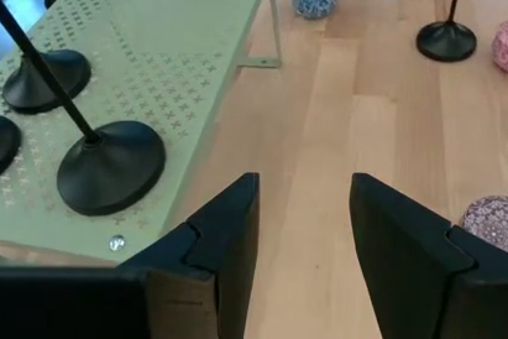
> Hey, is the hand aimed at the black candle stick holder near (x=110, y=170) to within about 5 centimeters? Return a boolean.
False
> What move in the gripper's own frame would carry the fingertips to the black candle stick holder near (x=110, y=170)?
Left 10.3 centimeters, down 5.3 centimeters, forward 11.5 centimeters
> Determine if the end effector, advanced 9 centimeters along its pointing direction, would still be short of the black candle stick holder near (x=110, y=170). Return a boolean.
True
